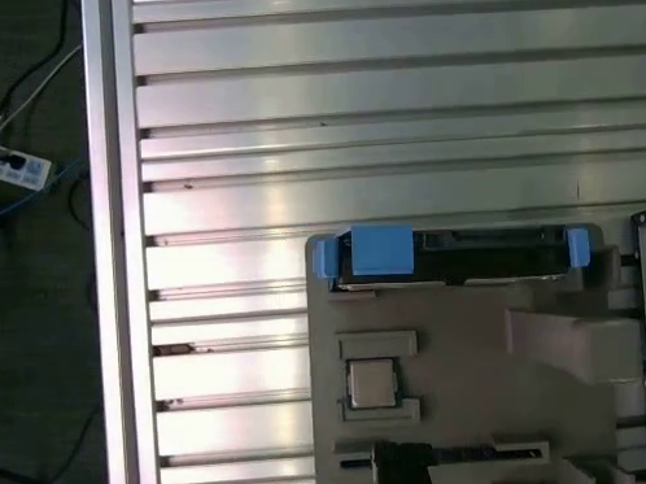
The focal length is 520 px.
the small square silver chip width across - 0.03 metres
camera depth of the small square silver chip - 0.36 metres
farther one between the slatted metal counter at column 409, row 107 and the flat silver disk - the slatted metal counter
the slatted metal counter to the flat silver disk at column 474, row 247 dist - 0.19 metres
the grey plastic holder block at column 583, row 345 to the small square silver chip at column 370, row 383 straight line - 0.16 metres
